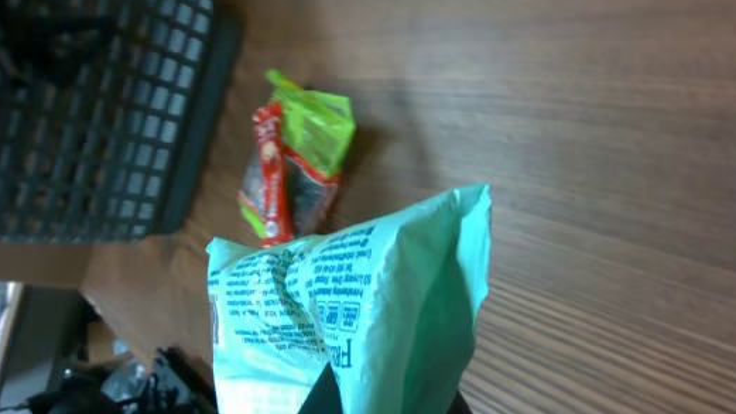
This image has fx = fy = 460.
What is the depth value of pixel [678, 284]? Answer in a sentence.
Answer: From the lens, pixel [678, 284] is about 23.2 centimeters away.
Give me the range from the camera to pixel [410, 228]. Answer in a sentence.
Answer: The z-distance from the camera to pixel [410, 228] is 7.5 centimeters.
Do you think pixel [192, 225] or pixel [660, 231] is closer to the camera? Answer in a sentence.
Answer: Of the two, pixel [192, 225] and pixel [660, 231], the one nearest the camera is pixel [660, 231].
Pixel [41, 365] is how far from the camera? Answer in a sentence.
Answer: Measured from the camera, pixel [41, 365] is 181.1 centimeters away.
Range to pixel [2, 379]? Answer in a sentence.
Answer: The picture puts pixel [2, 379] at a depth of 171.3 centimeters.
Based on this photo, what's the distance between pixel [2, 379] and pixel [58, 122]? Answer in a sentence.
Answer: Pixel [2, 379] and pixel [58, 122] sit about 173.3 centimeters from each other.
